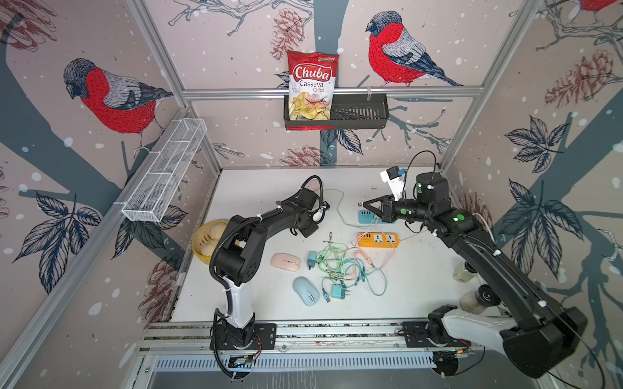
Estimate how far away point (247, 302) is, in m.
0.620
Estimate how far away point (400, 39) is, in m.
0.837
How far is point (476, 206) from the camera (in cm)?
102.3
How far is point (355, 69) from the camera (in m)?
0.914
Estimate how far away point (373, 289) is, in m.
0.822
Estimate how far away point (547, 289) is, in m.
0.703
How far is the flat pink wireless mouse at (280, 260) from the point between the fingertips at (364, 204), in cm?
40.8
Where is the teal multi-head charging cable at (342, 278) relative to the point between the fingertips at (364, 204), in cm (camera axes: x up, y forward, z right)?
-27.8, 14.5, -5.3
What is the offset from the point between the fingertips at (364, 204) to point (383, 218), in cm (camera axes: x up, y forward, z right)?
-3.0, -7.9, 3.5
